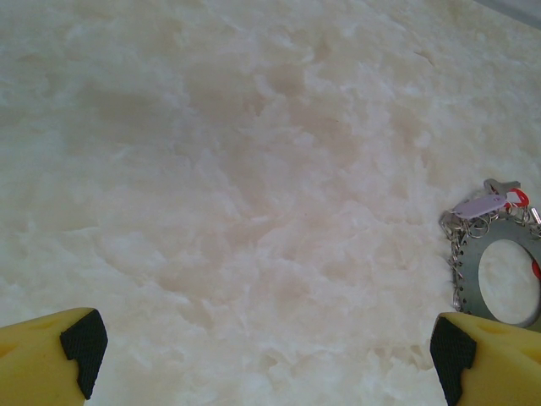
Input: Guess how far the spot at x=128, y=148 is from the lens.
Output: 10.0 in
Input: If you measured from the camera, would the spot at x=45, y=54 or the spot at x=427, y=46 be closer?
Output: the spot at x=45, y=54
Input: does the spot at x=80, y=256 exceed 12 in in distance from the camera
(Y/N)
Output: N
